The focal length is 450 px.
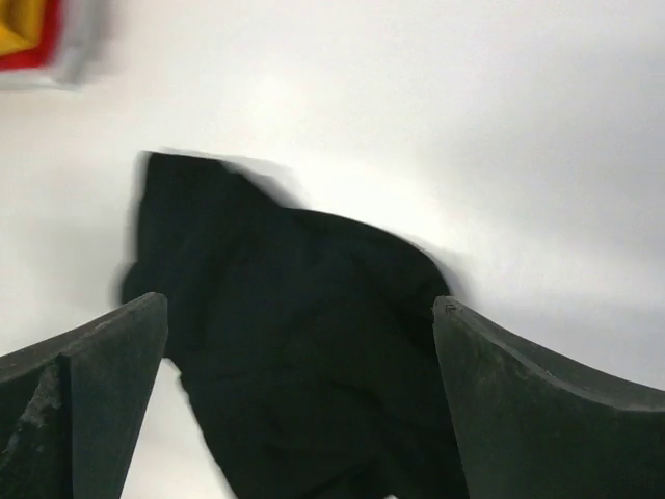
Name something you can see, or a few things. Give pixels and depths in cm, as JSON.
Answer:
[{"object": "crumpled black t-shirt", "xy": [303, 312], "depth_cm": 34.4}]

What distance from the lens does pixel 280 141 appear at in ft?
1.171

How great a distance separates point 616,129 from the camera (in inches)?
11.04

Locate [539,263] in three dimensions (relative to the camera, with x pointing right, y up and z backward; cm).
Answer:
(13.3, -0.9, -29.4)

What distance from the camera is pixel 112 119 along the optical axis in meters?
0.416

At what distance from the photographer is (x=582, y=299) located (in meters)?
0.286

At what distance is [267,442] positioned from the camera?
13.93 inches

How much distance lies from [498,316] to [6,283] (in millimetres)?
486

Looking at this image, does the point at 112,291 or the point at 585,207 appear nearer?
the point at 585,207

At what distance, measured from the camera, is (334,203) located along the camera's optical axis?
1.119ft

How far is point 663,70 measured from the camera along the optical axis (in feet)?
0.894

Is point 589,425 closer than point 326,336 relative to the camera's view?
Yes

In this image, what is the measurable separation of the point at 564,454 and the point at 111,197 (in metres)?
0.430

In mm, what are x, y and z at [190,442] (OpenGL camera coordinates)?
(-123, -167, -386)

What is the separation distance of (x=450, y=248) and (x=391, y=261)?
1.62 inches

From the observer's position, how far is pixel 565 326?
0.949ft

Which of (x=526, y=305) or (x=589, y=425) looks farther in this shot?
(x=526, y=305)

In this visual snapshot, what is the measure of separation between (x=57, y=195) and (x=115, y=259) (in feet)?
0.327
